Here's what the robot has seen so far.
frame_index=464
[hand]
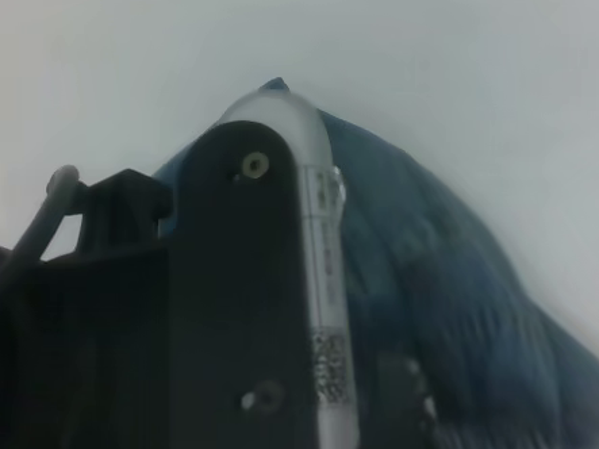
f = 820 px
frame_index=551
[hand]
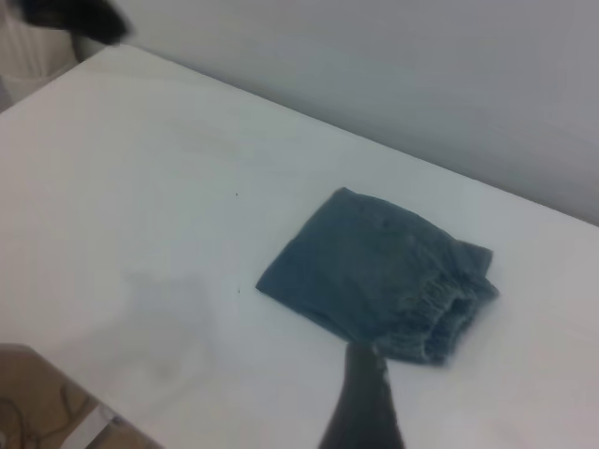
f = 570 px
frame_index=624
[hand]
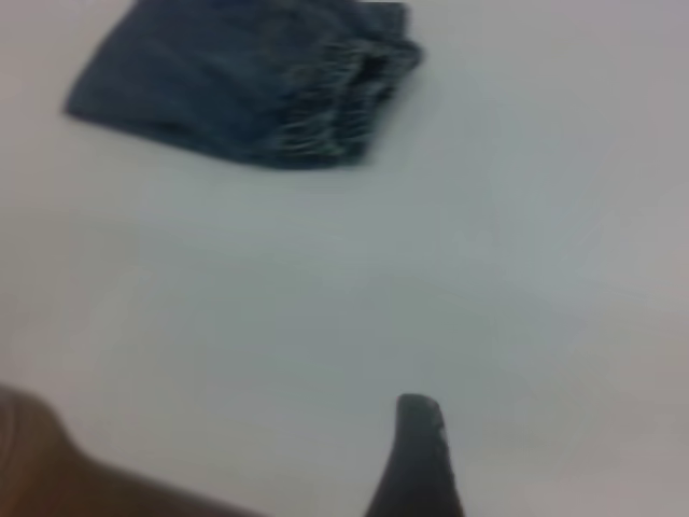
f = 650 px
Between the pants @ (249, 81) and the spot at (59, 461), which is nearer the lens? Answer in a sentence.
In the depth comparison of the spot at (59, 461) and the pants @ (249, 81), the closer one is the spot at (59, 461).
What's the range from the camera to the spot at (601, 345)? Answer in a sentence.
In this image, the depth of the spot at (601, 345) is roughly 45.2 cm.
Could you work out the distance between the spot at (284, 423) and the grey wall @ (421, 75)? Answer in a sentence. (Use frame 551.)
The estimated distance from the grey wall @ (421, 75) to the spot at (284, 423) is 53.9 cm.
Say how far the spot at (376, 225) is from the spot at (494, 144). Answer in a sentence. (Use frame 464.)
As the crow flies, the spot at (376, 225) to the spot at (494, 144) is 8.1 cm.
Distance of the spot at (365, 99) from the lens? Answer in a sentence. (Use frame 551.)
From the lens, the spot at (365, 99) is about 95.6 cm away.
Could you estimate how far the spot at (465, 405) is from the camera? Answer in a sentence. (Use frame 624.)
The spot at (465, 405) appears at a camera distance of 11.8 cm.
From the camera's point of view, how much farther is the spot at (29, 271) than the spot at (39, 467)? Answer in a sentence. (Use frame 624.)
Compared with the spot at (39, 467), the spot at (29, 271) is farther from the lens by 7.9 cm.
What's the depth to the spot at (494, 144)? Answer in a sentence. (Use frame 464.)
Seen from the camera, the spot at (494, 144) lies at a depth of 43.4 cm.
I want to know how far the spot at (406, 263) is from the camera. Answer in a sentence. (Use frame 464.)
From where the picture was taken, the spot at (406, 263) is about 40.2 cm away.
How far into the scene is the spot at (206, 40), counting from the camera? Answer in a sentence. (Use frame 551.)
In camera coordinates, the spot at (206, 40) has a depth of 107.3 cm.
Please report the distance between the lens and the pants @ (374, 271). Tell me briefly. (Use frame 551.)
The pants @ (374, 271) are at a depth of 73.1 cm.
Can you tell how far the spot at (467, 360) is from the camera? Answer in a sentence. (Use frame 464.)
From where the picture was taken, the spot at (467, 360) is about 38.3 cm away.
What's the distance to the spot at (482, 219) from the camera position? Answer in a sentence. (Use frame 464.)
As far as I can tell, the spot at (482, 219) is 42.3 cm from the camera.
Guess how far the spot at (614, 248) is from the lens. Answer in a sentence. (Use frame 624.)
Looking through the camera, the spot at (614, 248) is about 49.6 cm away.
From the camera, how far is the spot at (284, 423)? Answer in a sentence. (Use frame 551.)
The z-distance from the camera to the spot at (284, 423) is 64.1 cm.
